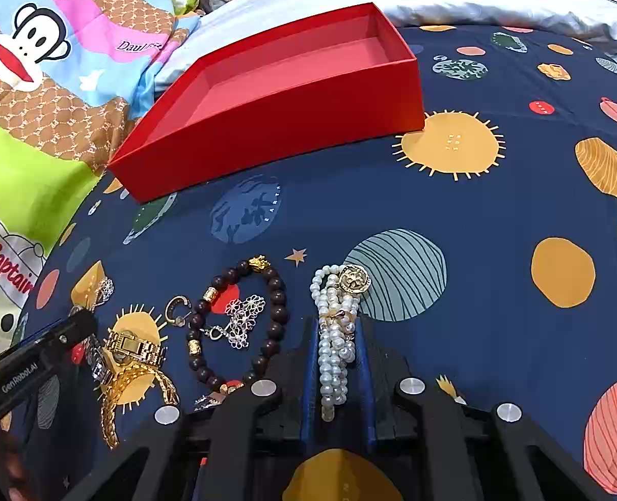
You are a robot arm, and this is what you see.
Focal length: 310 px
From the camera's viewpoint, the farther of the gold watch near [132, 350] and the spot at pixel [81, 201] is the spot at pixel [81, 201].
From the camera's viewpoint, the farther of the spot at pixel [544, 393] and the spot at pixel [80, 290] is the spot at pixel [80, 290].
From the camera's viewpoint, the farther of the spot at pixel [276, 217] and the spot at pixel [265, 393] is the spot at pixel [276, 217].
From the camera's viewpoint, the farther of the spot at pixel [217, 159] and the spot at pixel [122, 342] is the spot at pixel [217, 159].
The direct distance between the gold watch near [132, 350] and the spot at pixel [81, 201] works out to 31.5 cm.
